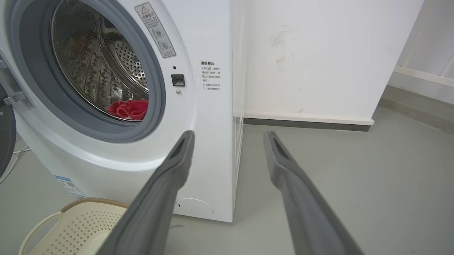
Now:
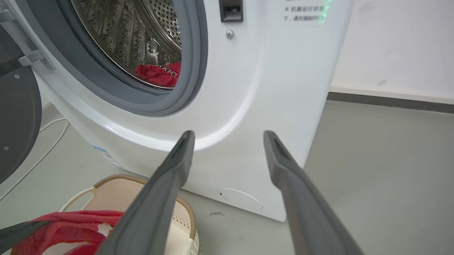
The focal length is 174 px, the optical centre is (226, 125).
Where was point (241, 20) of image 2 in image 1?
[184, 85]
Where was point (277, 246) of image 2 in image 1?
[228, 243]
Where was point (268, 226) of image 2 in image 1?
[221, 229]
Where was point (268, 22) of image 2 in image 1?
[196, 89]
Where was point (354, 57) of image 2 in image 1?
[278, 94]
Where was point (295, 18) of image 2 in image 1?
[208, 88]
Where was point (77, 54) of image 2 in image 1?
[57, 95]
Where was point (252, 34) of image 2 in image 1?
[190, 92]
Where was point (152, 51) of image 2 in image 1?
[117, 88]
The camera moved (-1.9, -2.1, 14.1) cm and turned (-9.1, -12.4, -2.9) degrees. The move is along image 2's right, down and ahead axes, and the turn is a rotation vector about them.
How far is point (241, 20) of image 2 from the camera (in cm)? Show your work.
Match in image 1: (184, 85)
Lens distortion: small
Without the rotation = (184, 85) rotated by (9.1, 12.4, 2.9) degrees = (224, 55)
Shift in y = 55 - 20 = 35 px
Pixels from centre = 55 - 125 = -70 px
Depth = (focal length * move down - pixels from centre * move ahead) / shift = (174 * (-2.1) - (-70) * 14.1) / 35 = (-365.4 - (-987)) / 35 = 621.6 / 35 = 17.8 cm
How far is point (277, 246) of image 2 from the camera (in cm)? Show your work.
Match in image 1: (228, 243)
Lens distortion: small
Without the rotation = (228, 243) rotated by (9.1, 12.4, 2.9) degrees = (260, 209)
Shift in y = 209 - 246 = -37 px
Pixels from centre = 209 - 125 = 84 px
Depth = (focal length * move down - pixels from centre * move ahead) / shift = (174 * (-2.1) - 84 * 14.1) / (-37) = (-365.4 - 1184.4) / (-37) = -1549.8 / (-37) = 41.9 cm
